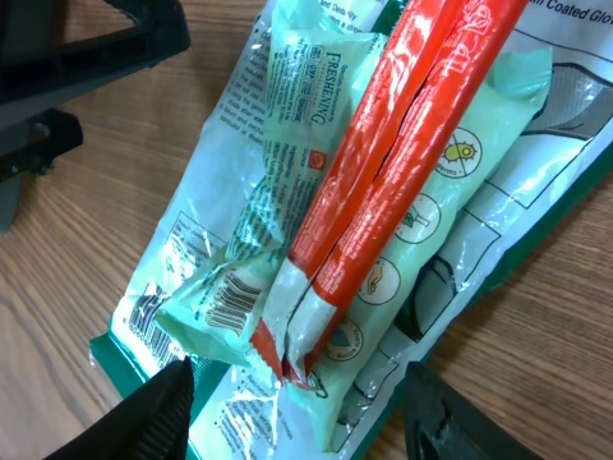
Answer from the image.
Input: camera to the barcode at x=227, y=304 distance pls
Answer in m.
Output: About 0.133 m from the camera.
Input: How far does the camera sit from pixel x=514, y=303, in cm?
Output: It's about 12.0 cm away.
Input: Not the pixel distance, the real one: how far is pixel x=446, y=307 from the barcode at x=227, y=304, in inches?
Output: 2.6 in or so.
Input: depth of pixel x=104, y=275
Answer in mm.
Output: It's about 244 mm away.
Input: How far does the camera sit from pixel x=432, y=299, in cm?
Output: About 11.7 cm.
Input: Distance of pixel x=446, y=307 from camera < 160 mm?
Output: yes
